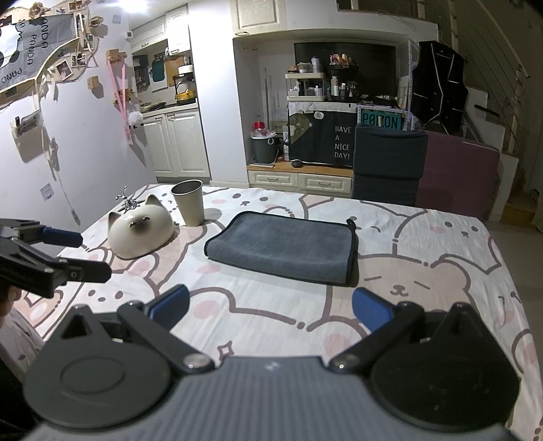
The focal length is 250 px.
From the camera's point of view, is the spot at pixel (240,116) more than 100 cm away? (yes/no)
yes
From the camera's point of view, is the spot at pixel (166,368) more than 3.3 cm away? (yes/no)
yes
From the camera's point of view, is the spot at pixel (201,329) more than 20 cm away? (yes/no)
yes
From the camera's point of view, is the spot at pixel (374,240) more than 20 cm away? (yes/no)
yes
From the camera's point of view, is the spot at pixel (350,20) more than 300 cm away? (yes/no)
no
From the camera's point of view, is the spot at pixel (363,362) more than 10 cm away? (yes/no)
no
